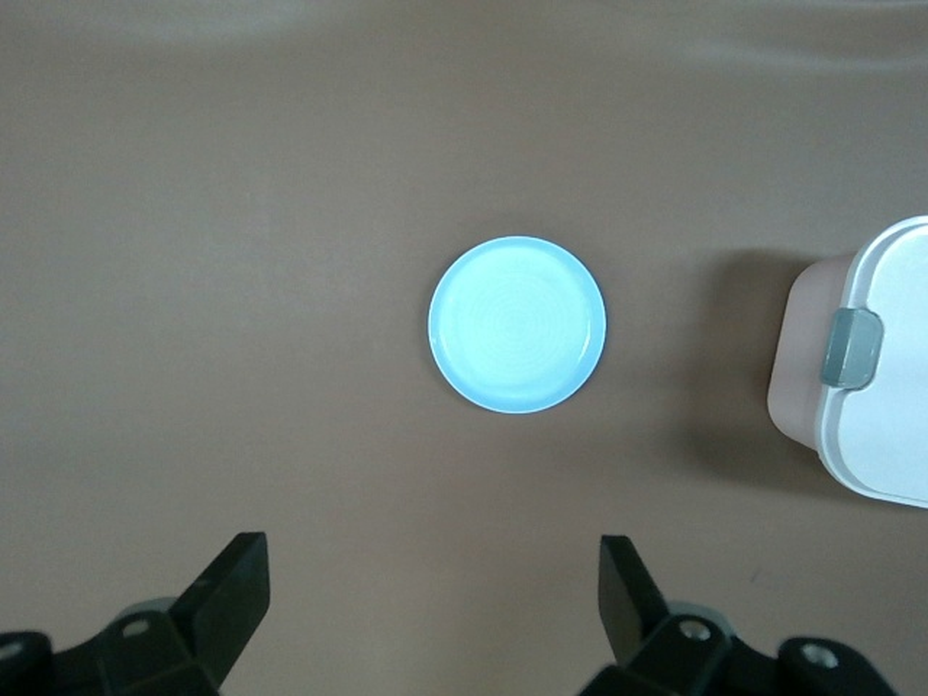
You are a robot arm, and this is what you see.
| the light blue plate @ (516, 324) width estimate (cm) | 18.7 |
